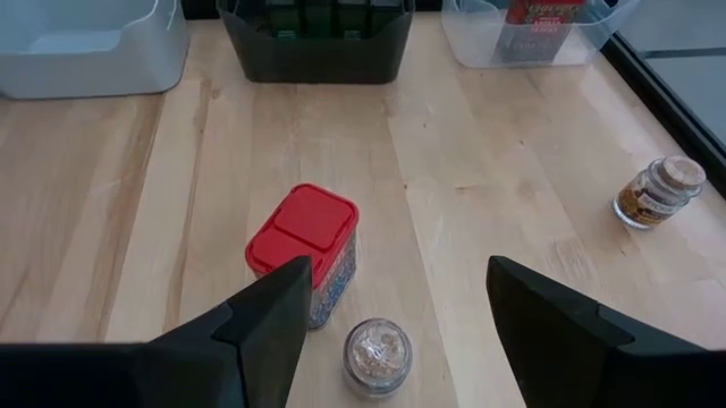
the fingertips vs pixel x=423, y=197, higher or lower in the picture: lower
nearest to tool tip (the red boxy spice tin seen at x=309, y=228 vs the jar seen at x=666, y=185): the red boxy spice tin
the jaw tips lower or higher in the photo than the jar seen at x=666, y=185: lower
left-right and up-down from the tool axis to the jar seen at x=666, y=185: right: 8.9 inches; down: 1.1 inches
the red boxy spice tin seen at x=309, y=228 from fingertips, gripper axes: left: 1.7 inches; down: 1.3 inches; forward: 4.0 inches
